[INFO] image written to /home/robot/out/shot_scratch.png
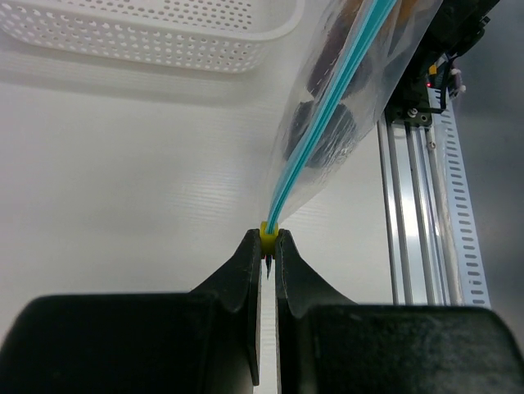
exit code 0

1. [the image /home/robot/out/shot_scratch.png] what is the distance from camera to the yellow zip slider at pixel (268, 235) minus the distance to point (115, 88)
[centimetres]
-22.2
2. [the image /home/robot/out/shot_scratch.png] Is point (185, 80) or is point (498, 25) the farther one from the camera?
point (498, 25)
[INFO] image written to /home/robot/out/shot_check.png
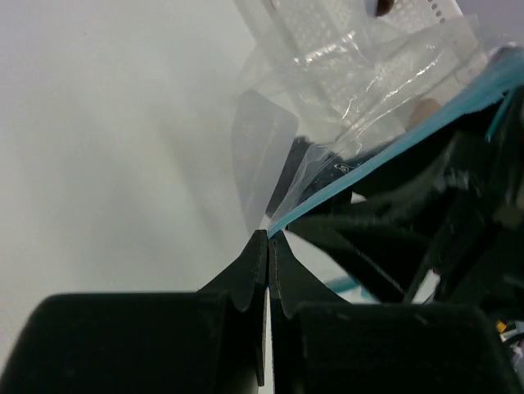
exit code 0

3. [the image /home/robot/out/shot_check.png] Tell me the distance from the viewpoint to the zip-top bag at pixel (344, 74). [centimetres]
39.0
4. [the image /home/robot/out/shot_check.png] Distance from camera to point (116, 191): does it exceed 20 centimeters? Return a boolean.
true
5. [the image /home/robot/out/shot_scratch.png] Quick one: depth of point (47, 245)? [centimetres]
28.9
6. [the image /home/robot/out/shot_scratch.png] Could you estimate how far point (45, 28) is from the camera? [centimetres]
30.7
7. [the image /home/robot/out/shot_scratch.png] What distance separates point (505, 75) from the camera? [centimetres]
53.6
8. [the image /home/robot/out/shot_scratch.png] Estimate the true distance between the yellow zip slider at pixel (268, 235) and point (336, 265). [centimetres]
24.0
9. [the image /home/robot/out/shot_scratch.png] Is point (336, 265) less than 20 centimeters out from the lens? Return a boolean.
false
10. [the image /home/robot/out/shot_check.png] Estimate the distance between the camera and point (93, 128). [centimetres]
27.7
